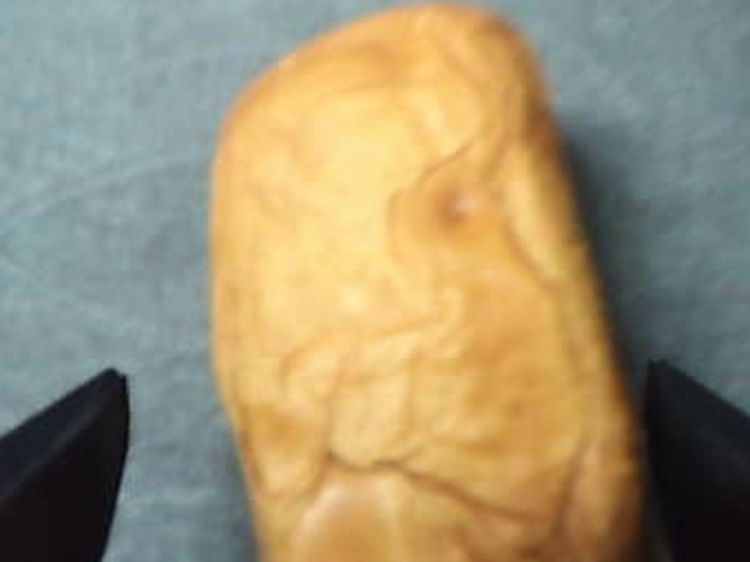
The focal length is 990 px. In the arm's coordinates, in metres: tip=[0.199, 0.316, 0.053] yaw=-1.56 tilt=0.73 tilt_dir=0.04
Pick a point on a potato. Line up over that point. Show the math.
Potato: pixel (423, 366)
Where the gripper would land: (393, 399)
Offset right in the image ≈ 0.004 m
Offset up in the image ≈ 0.001 m
Image right, in the arm's axes = (cos(yaw), sin(yaw)) = (cos(-1.56), sin(-1.56)) = (0.011, -1.000)
Image up, in the arm's axes = (-sin(yaw), cos(yaw)) = (1.000, 0.011)
Move = offset right × image right + offset up × image up = 0.004 × (0.011, -1.000) + 0.001 × (1.000, 0.011) = (0.001, -0.004) m
Target = tip + move = (0.199, 0.316) + (0.001, -0.004) = (0.200, 0.312) m
Length of the move = √(0.001² + (-0.004)²) = 0.004 m
Already lined up (within 0.02 m)? 0.004 < 0.02, so yes
